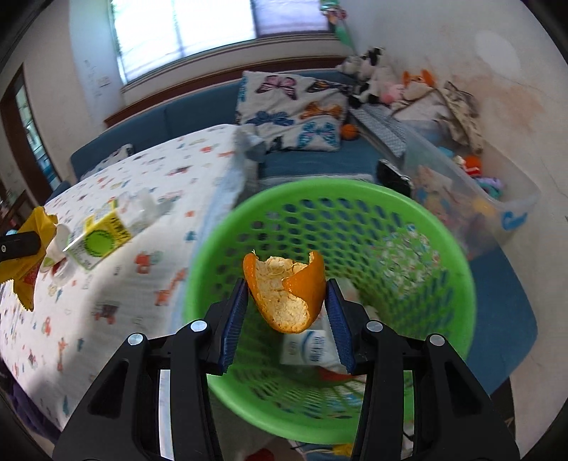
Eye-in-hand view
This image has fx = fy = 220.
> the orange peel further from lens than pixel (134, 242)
No.
